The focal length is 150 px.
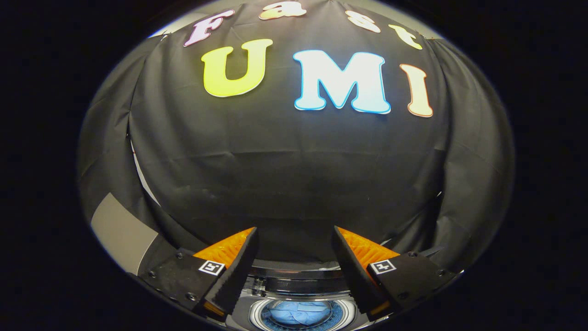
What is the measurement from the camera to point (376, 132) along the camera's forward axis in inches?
19.76

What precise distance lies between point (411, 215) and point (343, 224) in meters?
0.462

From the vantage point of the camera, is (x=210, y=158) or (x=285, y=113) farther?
(x=210, y=158)

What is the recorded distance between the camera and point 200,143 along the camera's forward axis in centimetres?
56.2

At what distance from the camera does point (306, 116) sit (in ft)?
1.687

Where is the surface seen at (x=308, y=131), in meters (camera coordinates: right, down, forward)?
(0.040, -0.172, 0.538)

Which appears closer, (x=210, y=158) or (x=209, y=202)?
(x=210, y=158)

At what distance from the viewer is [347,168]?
58.5cm

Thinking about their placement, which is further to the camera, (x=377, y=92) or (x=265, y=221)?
(x=265, y=221)

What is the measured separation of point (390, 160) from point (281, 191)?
50.3cm

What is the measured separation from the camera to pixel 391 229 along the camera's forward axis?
2.443 feet

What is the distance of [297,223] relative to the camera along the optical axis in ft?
2.386

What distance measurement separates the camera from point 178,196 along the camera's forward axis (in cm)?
61.5

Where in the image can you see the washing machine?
(299, 281)

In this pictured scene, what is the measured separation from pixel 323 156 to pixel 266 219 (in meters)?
0.454

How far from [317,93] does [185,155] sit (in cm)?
65.5

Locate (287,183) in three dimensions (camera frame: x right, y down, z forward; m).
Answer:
(-0.046, 0.056, 0.642)

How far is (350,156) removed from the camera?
0.561 m
